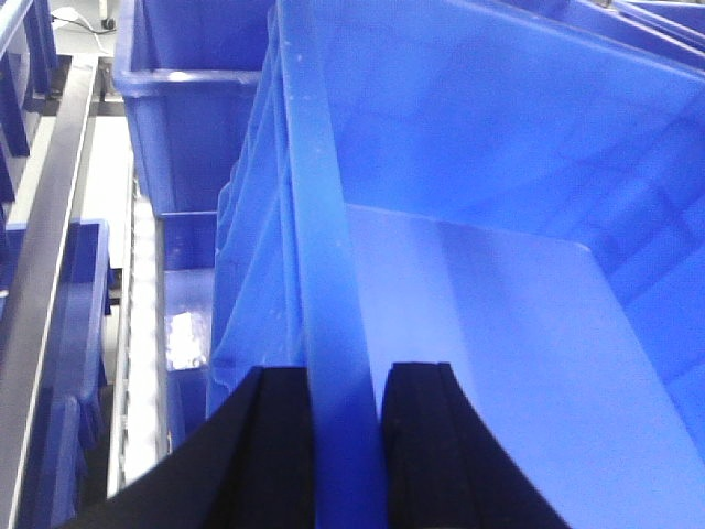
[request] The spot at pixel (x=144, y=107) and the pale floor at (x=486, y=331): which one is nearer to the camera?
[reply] the pale floor at (x=486, y=331)
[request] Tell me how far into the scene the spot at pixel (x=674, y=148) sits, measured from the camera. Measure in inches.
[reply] 15.1 inches
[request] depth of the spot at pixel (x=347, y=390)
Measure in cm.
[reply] 10.3 centimetres
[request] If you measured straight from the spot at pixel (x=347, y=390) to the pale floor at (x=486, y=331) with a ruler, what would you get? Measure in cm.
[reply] 29.1 centimetres
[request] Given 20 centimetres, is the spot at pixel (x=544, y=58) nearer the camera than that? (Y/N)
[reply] N
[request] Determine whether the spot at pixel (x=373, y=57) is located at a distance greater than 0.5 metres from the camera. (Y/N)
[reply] N
